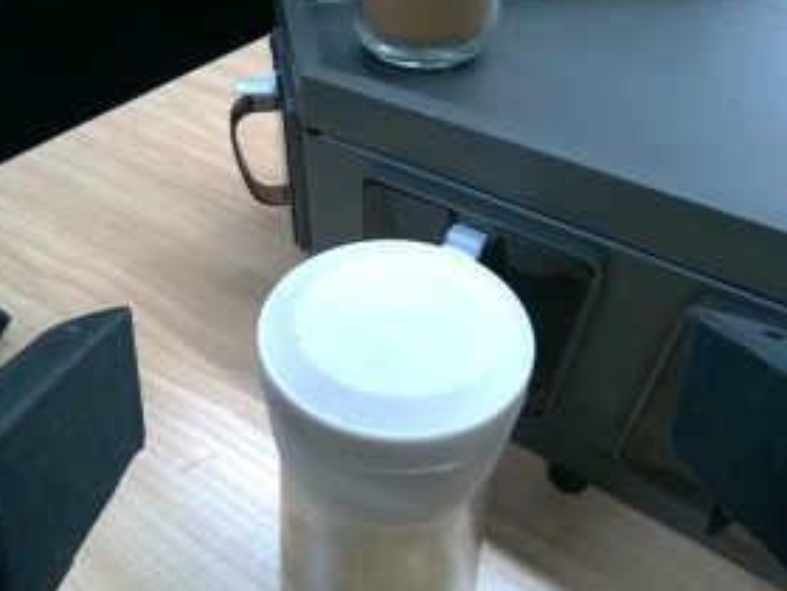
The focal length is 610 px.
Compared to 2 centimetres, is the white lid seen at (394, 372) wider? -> Yes.
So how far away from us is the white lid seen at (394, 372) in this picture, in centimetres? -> Approx. 11.4 centimetres.
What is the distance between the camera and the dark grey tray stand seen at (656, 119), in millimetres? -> Approx. 205 millimetres.
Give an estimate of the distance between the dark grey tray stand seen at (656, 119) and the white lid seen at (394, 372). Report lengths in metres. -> Approx. 0.151 metres.
